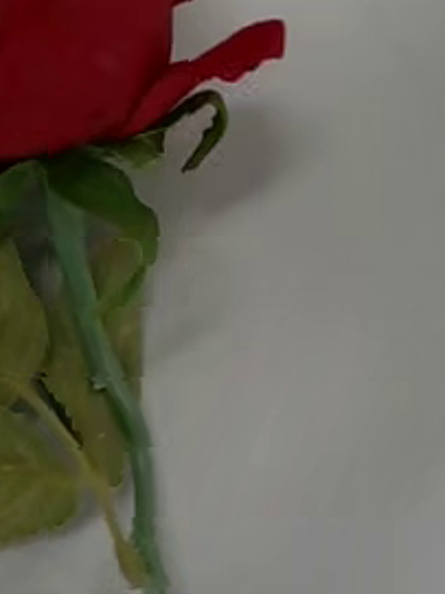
Work out how far the point at (x=224, y=106) is from the point at (x=286, y=461). In inches, please. 3.2
Tell me the distance from the viewpoint to the point at (x=38, y=356). In inches, please. 6.4
What's the range from the camera to the point at (x=226, y=426) (inches)? 7.6
Tell me the distance from the camera to the point at (x=150, y=496). In inches, please. 7.2
Which one is deeper in the image, the point at (x=389, y=467) or the point at (x=224, y=106)? point at (x=389, y=467)
Guess how far the point at (x=286, y=461) is from the lens. In inches, please. 7.8
